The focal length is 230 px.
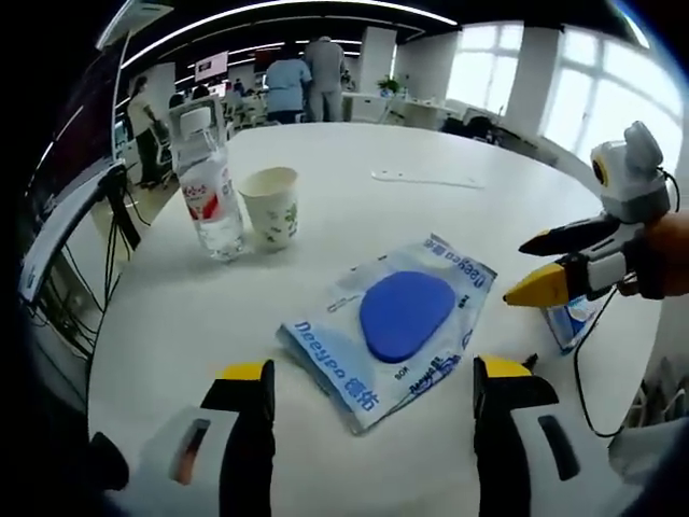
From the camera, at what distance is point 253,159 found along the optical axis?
0.475m

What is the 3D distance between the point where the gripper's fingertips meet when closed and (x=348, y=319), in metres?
0.076

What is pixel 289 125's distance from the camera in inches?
30.00

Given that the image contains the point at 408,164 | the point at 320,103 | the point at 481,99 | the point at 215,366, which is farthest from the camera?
the point at 481,99

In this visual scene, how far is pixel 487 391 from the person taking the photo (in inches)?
2.87

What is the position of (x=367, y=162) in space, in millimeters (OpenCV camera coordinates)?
(3, -238, 486)

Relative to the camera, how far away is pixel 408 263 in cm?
25.2

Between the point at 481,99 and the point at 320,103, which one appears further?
the point at 481,99

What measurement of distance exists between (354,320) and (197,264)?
0.698 ft

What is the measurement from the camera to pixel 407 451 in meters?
0.128

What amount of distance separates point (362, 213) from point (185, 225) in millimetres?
293

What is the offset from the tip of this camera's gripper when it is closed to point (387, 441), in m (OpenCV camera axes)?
(0.018, 0.081, 0.010)

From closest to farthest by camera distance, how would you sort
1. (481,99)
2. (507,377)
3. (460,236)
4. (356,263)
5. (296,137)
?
(507,377) → (356,263) → (460,236) → (296,137) → (481,99)

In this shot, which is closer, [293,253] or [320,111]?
[293,253]

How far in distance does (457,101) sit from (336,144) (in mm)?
3983

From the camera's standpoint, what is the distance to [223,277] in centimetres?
22.5

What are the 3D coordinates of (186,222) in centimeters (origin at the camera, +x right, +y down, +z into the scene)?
(-29.9, -7.3, 29.0)

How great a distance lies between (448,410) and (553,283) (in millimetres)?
128

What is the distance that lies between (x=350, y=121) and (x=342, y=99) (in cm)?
31.9

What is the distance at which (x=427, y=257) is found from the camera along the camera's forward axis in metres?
0.260

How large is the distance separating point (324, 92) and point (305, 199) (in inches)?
92.11

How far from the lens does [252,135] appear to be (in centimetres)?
66.7

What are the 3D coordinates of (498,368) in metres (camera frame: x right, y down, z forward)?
(0.062, 0.048, 0.086)

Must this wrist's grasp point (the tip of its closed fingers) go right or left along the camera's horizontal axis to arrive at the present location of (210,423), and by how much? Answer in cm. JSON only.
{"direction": "left", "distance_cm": 5.1}

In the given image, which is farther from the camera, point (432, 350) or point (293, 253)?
point (293, 253)

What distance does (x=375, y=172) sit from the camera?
1.463 ft

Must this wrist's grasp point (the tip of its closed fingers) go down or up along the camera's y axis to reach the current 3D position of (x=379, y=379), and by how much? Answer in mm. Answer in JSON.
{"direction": "down", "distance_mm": 39}
